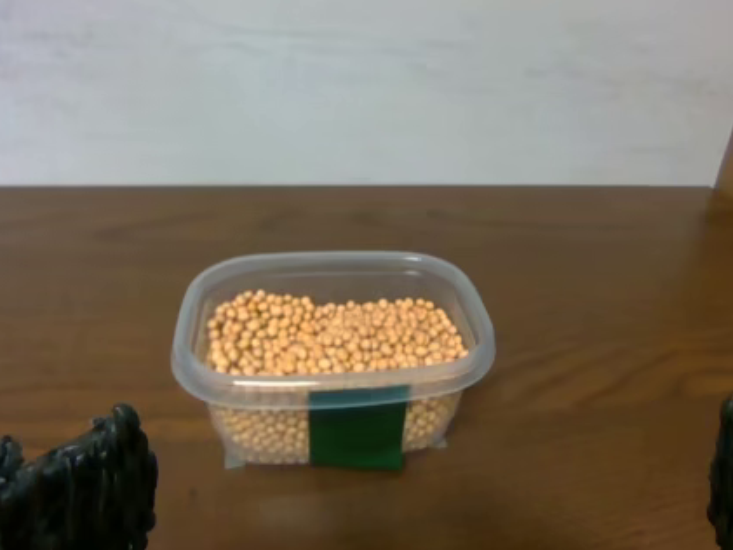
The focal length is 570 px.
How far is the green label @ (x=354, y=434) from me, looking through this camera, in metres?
Approximately 0.277 metres

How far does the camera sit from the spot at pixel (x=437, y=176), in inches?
Approximately 25.0 inches

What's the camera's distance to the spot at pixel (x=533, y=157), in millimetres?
Approximately 640 millimetres

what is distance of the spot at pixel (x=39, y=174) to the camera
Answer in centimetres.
Approximately 57.5 centimetres

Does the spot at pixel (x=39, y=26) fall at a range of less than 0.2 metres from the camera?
No

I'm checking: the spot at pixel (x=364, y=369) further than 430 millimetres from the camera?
No

